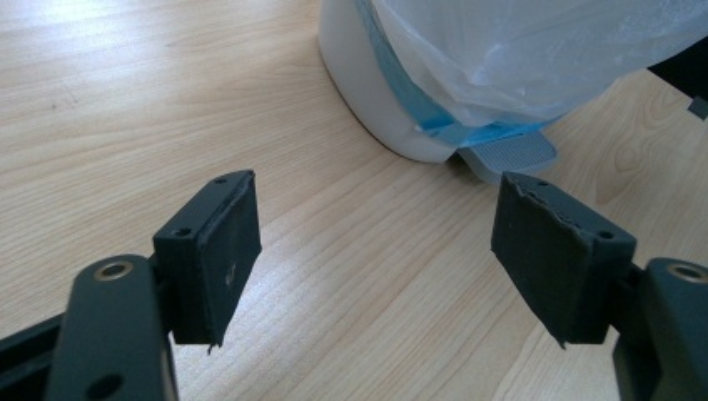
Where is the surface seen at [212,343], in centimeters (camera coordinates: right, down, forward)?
(-3.1, 3.1, 7.9)

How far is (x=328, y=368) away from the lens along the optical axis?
0.547 feet

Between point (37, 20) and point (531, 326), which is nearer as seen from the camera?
point (531, 326)

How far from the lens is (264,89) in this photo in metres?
0.258

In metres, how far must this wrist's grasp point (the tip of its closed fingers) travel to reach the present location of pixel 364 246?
0.099

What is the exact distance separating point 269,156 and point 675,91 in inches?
19.55

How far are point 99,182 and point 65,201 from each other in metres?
0.017

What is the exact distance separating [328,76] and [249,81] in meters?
0.061

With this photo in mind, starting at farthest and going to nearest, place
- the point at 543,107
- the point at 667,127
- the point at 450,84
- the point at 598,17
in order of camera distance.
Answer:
the point at 667,127
the point at 543,107
the point at 450,84
the point at 598,17

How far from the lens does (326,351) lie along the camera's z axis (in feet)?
0.560

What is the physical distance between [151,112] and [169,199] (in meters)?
0.066

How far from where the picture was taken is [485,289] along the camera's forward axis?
0.211m

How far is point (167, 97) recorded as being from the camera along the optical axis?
0.232 m

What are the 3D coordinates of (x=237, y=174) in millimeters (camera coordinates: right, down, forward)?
(-33, -7, 103)

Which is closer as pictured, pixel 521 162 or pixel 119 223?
pixel 119 223

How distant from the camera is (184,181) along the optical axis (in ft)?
0.663

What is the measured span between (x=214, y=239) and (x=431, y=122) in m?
0.163

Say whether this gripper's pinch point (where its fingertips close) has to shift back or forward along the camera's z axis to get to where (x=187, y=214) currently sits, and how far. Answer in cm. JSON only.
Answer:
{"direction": "back", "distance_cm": 3.0}

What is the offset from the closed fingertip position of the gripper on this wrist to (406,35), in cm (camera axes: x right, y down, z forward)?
(1.4, -7.6, 5.1)

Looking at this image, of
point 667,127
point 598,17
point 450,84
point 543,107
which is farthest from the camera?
point 667,127

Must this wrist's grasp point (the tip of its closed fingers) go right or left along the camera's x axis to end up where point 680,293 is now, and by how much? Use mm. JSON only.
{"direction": "right", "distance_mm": 46}

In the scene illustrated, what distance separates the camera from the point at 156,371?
5.0 cm

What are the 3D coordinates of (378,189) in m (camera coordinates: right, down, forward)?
(0.015, -0.007, 0.232)

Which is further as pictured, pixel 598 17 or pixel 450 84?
pixel 450 84

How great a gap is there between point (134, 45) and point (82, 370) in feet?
0.870

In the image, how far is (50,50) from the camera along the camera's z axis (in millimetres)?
229

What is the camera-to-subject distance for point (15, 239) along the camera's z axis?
6.48 inches
